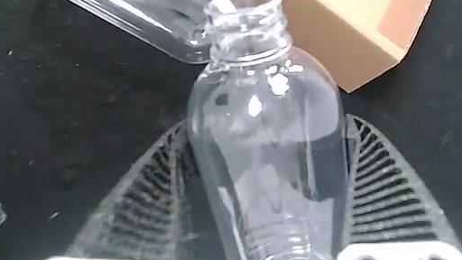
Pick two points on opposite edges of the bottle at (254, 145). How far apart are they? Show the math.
Real size ~ 4.3 cm
Edges: (192, 148), (344, 142)
Size in the image = sqrt((344 - 192)**2 + (148 - 142)**2) = 152 px
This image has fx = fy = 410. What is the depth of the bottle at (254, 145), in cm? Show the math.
Distance = focal length * real size / size in the image = 410 * 4.3 / 152 = 11.6 cm
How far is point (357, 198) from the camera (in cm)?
9.7
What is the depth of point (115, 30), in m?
0.22
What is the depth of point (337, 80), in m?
0.25
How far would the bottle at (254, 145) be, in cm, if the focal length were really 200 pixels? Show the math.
Distance = focal length * real size / size in the image = 200 * 4.3 / 152 = 5.7 cm
